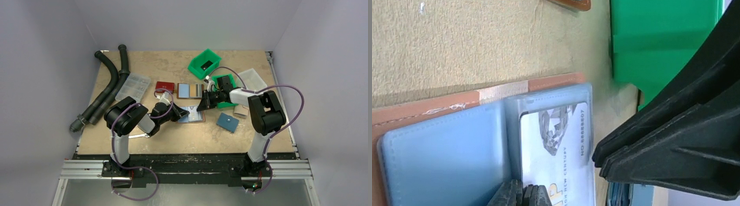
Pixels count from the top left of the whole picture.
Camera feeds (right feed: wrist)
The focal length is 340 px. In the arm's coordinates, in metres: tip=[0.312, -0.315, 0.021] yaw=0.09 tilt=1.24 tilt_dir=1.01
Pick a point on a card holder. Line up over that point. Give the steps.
Card holder: at (441, 171)
Going straight down, the gripper lands at: (500, 188)
Offset right in the image ≈ -0.047 m
Offset up in the image ≈ 0.012 m
Image right, in the arm's axes = (cos(yaw), sin(yaw)) = (cos(0.09), sin(0.09)) = (0.996, 0.090)
Image up, in the arm's axes = (-sin(yaw), cos(yaw)) = (-0.090, 0.996)
Move = offset right * image right + offset up * image up = -0.047 * (0.996, 0.090) + 0.012 * (-0.090, 0.996) = (-0.048, 0.008) m
Target = tip + move = (0.312, -0.315) + (-0.048, 0.008) = (0.264, -0.307) m
Distance to move = sqrt((-0.048)^2 + 0.008^2) = 0.049 m
Lined up already (within 0.02 m)? 0.049 >= 0.02, so no
